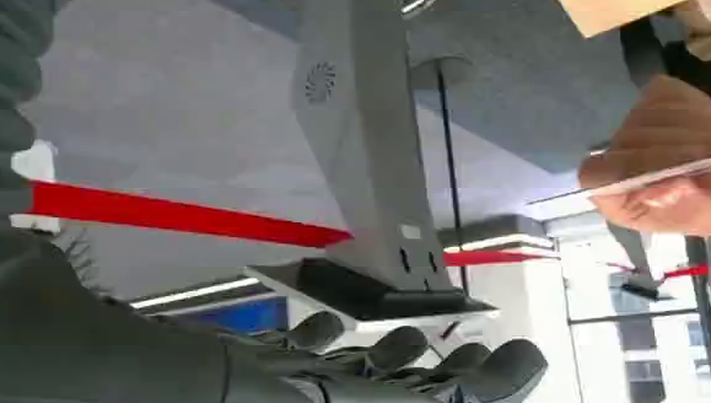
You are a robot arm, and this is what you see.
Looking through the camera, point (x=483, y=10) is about 1.934 metres away.
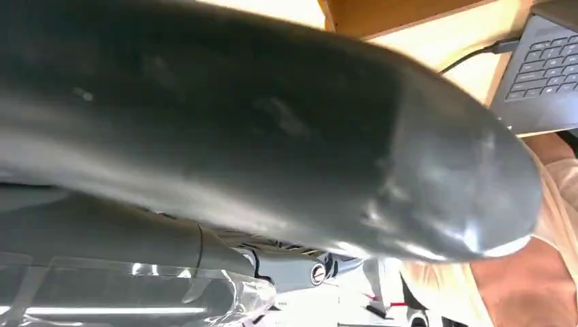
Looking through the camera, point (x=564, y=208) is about 0.579 metres away.
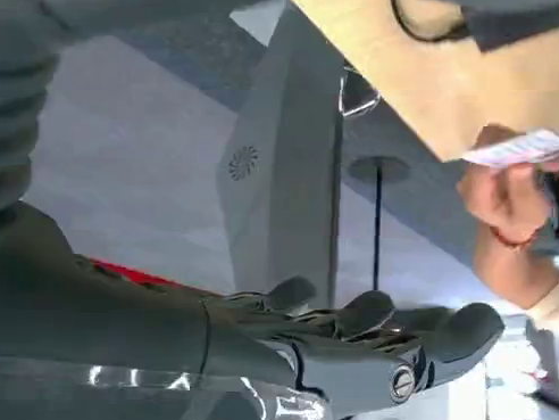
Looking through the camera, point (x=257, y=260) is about 1.068 metres away.
